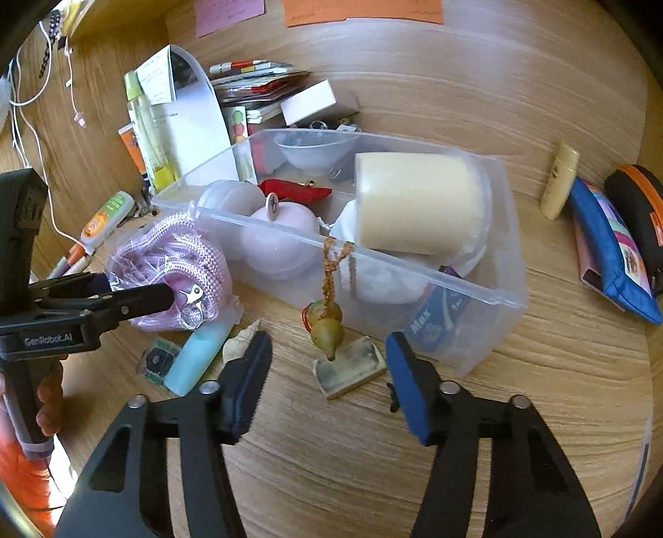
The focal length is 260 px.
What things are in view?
Clear plastic bin, cream roll, bagged pink cord, gourd charm, small block, pouches, bottles, papers, cables, grippers

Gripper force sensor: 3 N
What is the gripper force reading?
3 N

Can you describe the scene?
A cluttered wooden desk holds a clear plastic bin filled with a cream roll, pale rounded items and other odds and ends. Around it are a bag of pink cord, pouches, bottles, papers and white cables. Open black gripper jaws reach in from the bottom, and another black device is held at the left.

Relative to the camera, is point 219,322 nearer than point 469,303?
no

How much is the distance from the teal tube at pixel 199,355 to the bag at pixel 186,252?
~6.6 centimeters

Which lies at the greater depth: the teal tube at pixel 199,355 or the cream roll at pixel 414,202?
the teal tube

What's the front-to-back distance from the gourd charm at pixel 327,331 to point 124,180, relative to the camera?
~19.7 centimeters

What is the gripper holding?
Nothing; its jaws are open

